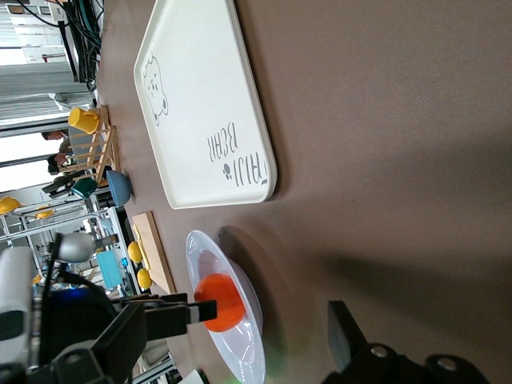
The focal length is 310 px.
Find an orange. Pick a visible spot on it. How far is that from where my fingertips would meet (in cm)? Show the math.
Where the fingertips would meet: at (237, 305), depth ≈ 16.4 cm
Orange: at (218, 287), depth ≈ 39.5 cm
Forward = object depth − fingertip depth = 39.5 − 16.4 = 23.1 cm
Right of the fingertips ≈ -4.0 cm
Down from the fingertips ≈ 6.1 cm
Distance = √(forward² + right² + down²) = √(23.1² + (-4.0)² + 6.1²) = 24.2 cm
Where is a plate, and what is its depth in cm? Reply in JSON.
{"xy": [238, 344], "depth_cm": 43.4}
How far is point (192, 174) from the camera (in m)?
0.463
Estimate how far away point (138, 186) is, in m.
0.940
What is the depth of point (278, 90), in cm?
24.8
